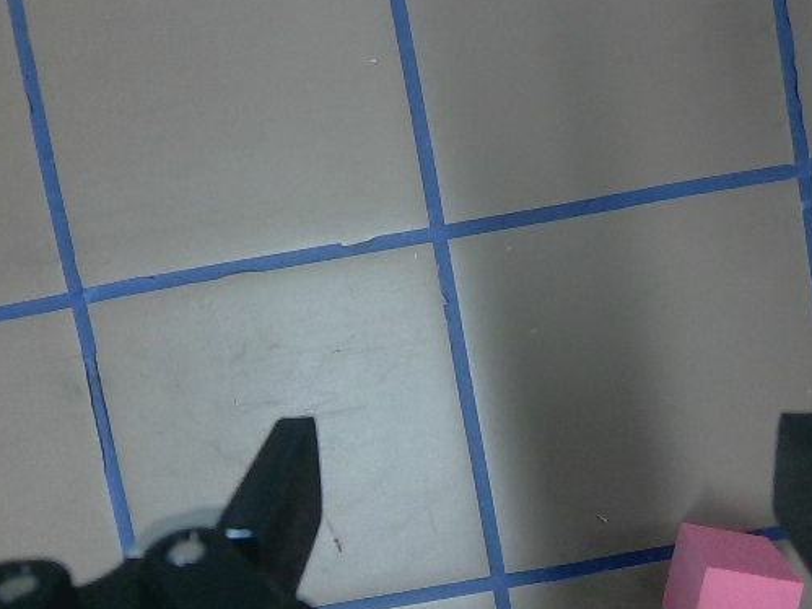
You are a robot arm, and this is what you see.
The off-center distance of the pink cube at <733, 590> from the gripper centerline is 12.5 cm to the right.
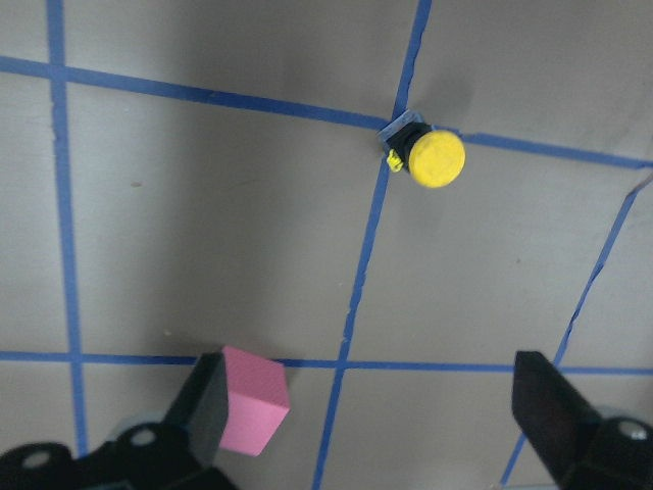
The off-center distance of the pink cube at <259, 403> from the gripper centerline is 7.8 cm to the left.
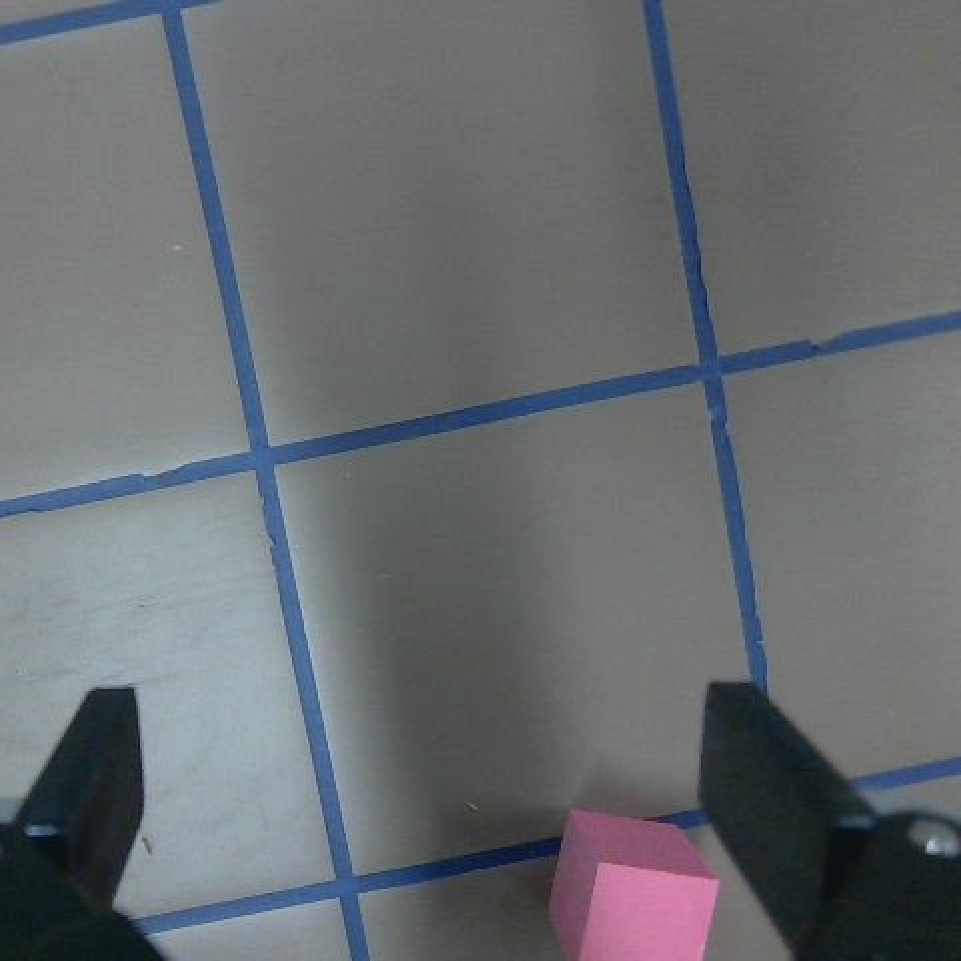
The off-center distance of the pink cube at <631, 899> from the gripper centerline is 11.6 cm to the right.
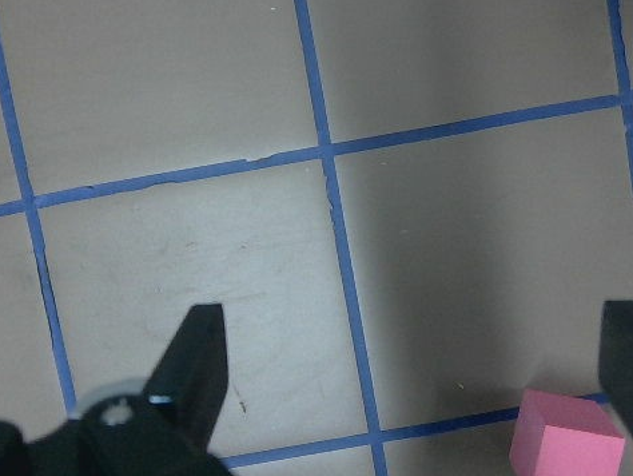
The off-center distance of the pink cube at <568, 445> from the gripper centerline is 12.7 cm to the right.
